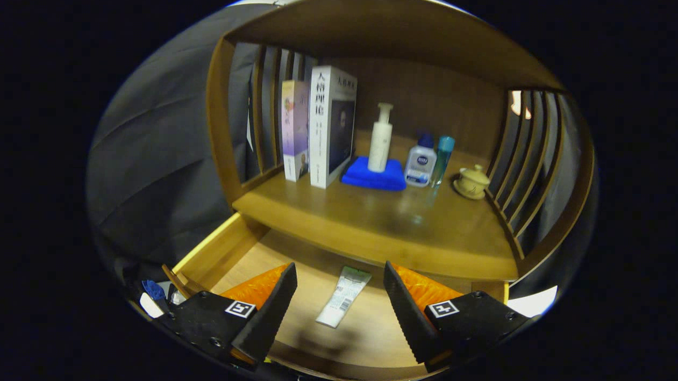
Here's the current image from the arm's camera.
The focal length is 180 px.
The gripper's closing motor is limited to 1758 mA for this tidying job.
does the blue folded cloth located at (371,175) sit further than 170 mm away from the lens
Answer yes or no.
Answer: Yes.
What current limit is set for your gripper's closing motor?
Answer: The closing motor is limited to 1758 mA.
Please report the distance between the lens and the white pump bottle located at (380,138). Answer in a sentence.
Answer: The camera is 359 mm from the white pump bottle located at (380,138).
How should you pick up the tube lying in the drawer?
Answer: Grip it gently, without squeezing hard.
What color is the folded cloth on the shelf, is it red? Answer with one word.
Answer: Blue
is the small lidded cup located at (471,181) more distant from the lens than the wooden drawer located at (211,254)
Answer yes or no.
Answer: Yes.
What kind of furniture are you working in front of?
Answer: I'm in front of a wooden shelf unit with slatted sides.
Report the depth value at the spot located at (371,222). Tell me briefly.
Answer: Somewhere near 266 mm.
